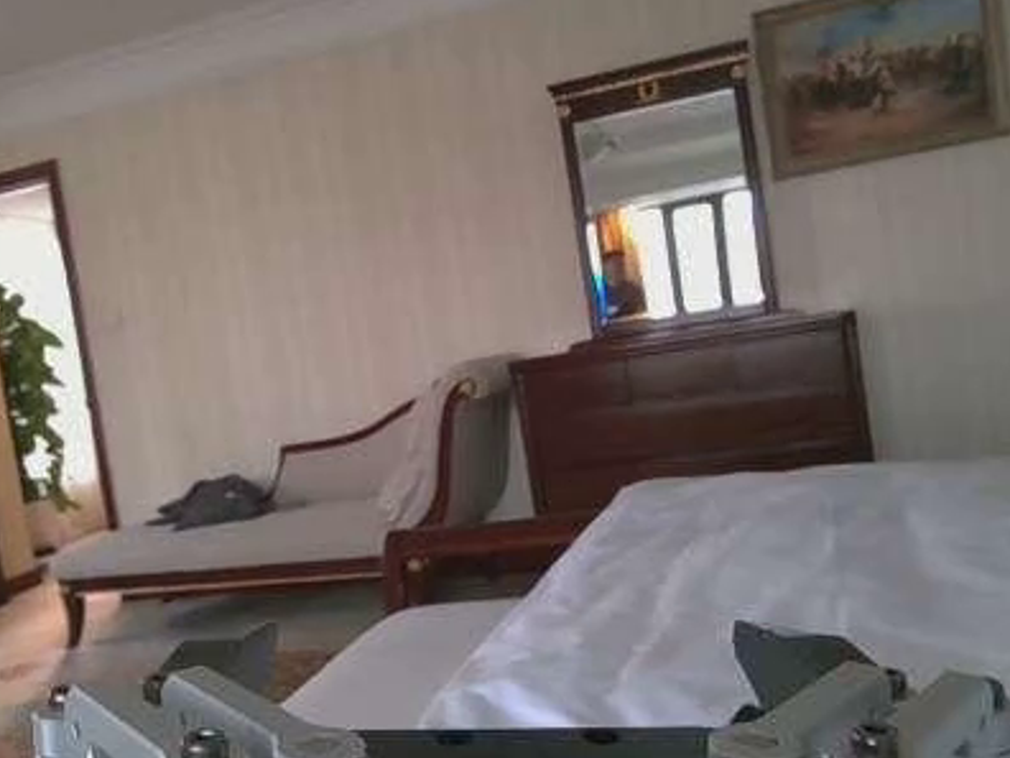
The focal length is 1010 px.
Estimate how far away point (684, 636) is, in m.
1.044
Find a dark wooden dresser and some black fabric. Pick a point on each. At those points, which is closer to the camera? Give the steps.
Dark wooden dresser: pixel (763, 391), depth ~ 331.0 cm
Black fabric: pixel (230, 498), depth ~ 413.4 cm
Depths: 331.0 < 413.4
Answer: dark wooden dresser
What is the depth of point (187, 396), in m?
4.506
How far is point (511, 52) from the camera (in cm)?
390.9
